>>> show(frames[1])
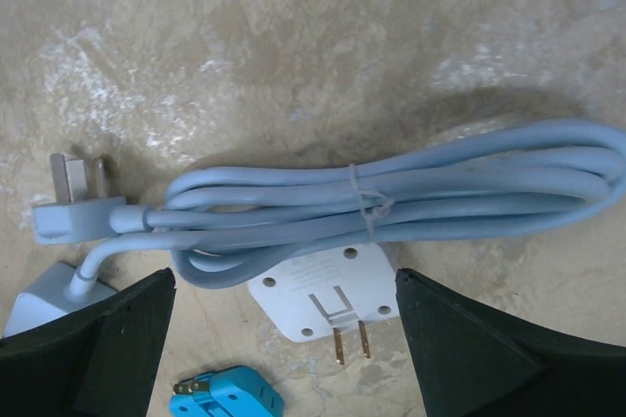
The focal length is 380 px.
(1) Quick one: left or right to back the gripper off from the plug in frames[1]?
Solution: right
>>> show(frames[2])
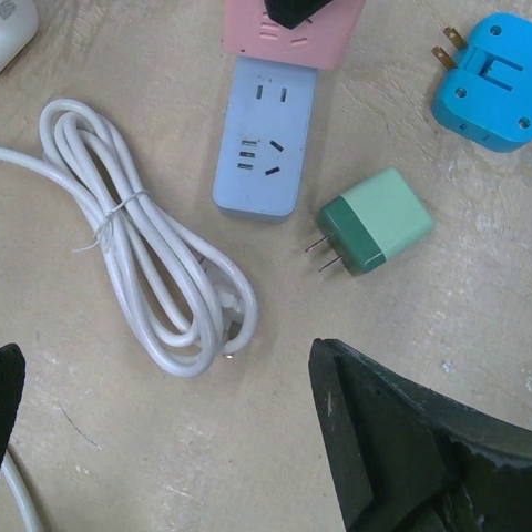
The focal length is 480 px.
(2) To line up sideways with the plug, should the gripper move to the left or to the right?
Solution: right
